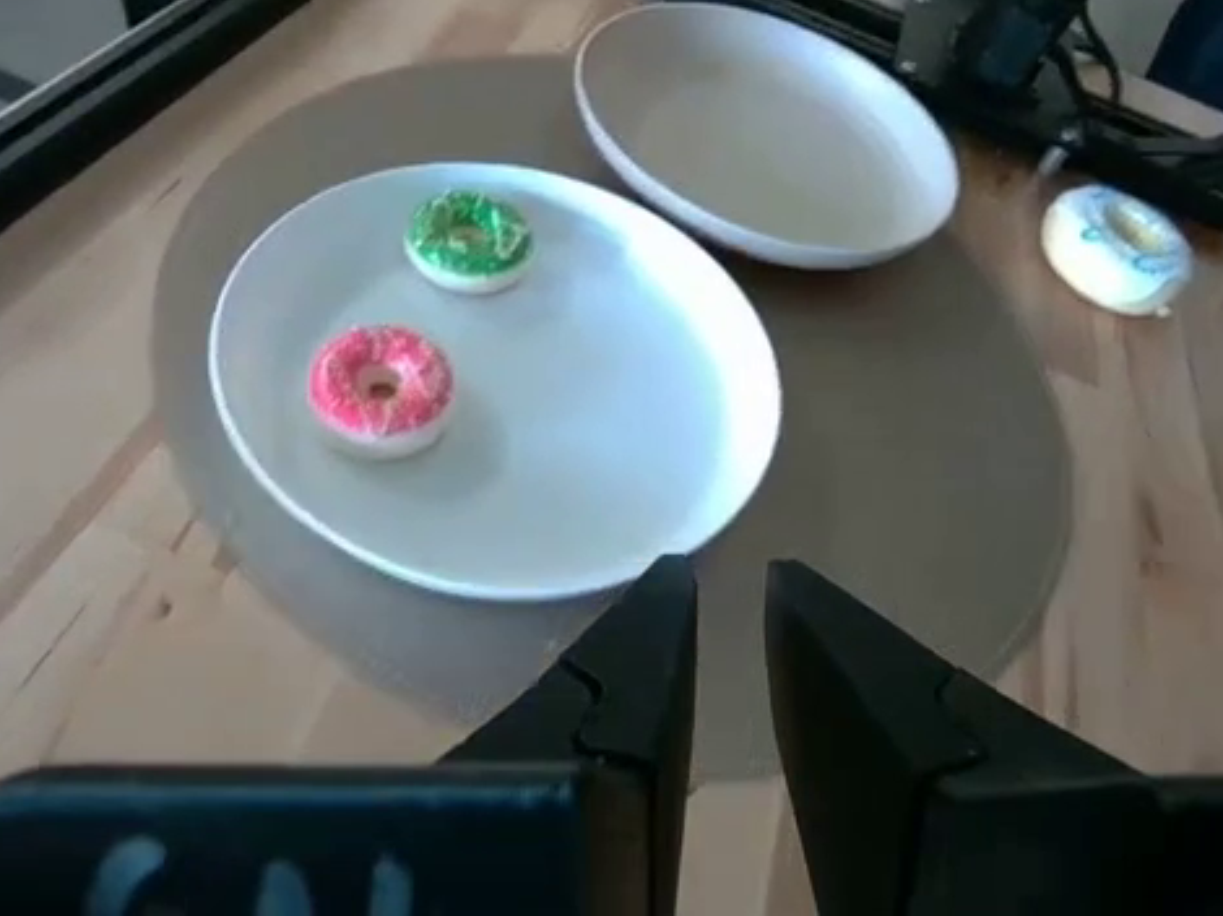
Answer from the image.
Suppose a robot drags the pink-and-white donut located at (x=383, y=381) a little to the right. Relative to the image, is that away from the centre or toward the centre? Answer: toward the centre
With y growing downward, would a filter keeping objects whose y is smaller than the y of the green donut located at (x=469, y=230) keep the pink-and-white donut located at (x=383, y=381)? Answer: no
